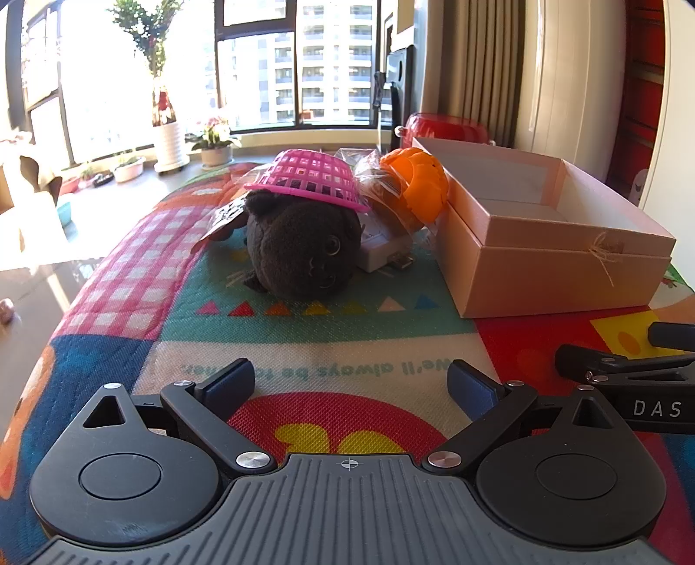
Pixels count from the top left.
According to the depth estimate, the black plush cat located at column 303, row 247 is 16.0 cm from the camera.
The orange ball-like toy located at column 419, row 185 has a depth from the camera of 18.5 cm.
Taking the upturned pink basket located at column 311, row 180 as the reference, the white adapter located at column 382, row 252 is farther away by 4.8 cm.
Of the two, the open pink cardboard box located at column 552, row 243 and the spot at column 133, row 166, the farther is the spot at column 133, row 166.
